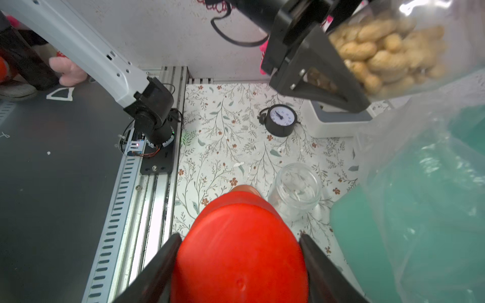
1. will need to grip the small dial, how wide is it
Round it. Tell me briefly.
In reality, the small dial is 3 in wide.
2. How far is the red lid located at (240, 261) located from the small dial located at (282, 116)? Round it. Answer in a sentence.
The distance of the red lid located at (240, 261) from the small dial located at (282, 116) is about 18 in.
